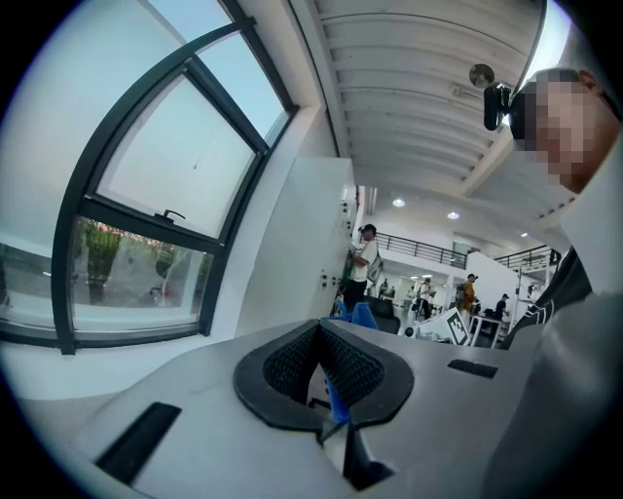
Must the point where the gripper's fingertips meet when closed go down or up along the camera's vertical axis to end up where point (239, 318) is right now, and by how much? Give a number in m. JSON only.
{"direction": "down", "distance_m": 0.386}

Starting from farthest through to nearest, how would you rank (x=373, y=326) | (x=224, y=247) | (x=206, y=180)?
(x=224, y=247) → (x=206, y=180) → (x=373, y=326)

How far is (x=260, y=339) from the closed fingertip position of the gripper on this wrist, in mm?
53

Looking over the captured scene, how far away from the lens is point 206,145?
2.183 ft

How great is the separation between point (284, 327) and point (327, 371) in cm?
4.7

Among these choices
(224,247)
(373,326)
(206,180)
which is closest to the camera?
(373,326)

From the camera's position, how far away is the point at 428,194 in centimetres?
200.7

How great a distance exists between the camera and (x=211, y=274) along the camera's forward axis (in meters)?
0.943

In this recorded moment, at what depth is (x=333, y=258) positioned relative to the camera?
918mm

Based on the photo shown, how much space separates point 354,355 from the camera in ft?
0.223

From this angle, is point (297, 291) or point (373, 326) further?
point (297, 291)

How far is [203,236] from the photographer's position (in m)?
0.792

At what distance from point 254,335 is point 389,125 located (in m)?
2.109

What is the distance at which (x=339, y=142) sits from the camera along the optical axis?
1647mm

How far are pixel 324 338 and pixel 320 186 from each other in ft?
2.954

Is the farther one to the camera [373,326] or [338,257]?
[338,257]

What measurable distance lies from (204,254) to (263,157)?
0.879 meters

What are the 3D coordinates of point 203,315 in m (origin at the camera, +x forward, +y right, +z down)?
(0.883, -0.813, 0.489)

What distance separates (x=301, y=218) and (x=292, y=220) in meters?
0.056

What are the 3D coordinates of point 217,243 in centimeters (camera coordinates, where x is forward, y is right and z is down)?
(88.6, -65.0, -3.9)

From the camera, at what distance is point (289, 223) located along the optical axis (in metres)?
0.872

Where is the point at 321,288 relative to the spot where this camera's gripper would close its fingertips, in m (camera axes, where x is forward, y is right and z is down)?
(0.704, 0.033, 0.173)

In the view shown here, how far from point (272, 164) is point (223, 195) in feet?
1.458

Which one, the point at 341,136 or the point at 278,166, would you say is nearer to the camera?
the point at 278,166

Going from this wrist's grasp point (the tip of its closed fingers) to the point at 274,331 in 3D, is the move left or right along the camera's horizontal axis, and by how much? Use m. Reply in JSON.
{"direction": "left", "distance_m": 0.034}

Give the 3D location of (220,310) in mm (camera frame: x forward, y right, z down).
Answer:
(882, -654, 428)

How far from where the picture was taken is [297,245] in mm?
826
